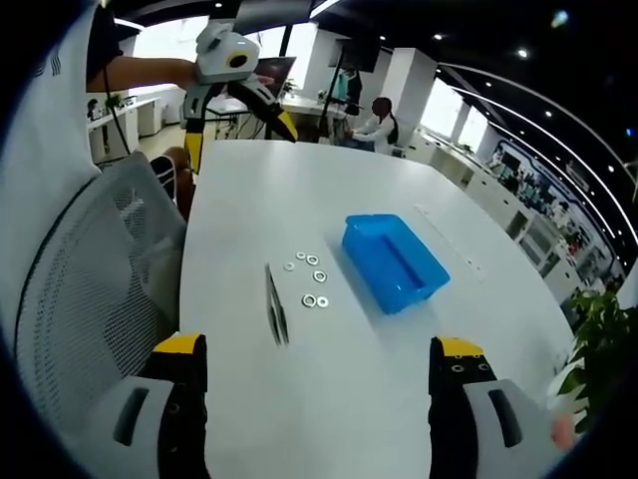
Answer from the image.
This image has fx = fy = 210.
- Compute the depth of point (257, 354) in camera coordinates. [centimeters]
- 20 centimeters
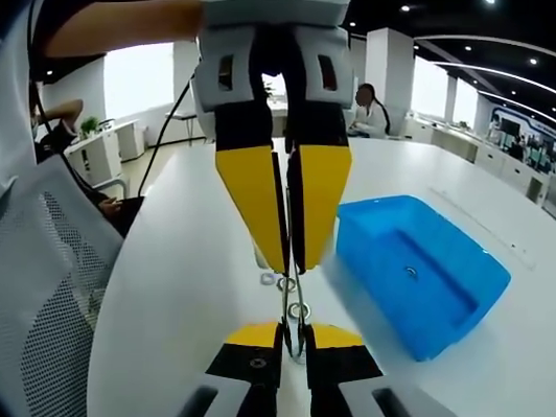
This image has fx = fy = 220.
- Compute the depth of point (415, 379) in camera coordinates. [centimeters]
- 10 centimeters
